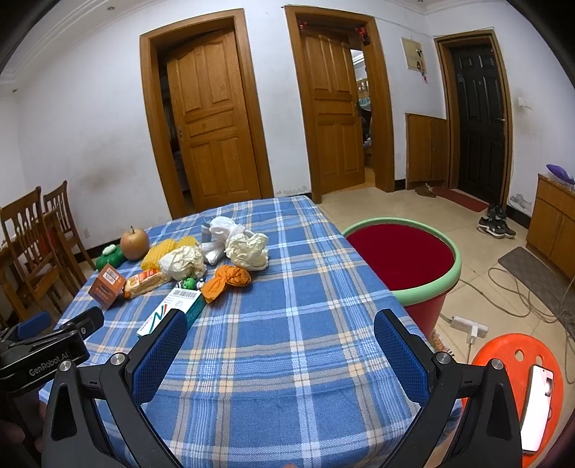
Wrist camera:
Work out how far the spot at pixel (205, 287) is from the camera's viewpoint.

~0.26 meters

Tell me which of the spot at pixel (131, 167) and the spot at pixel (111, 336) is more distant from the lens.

The spot at pixel (131, 167)

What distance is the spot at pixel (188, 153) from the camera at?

~2.02 meters

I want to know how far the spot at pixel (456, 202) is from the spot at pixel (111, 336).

~2.65 meters

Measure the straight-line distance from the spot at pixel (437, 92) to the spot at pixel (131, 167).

~3.40 meters

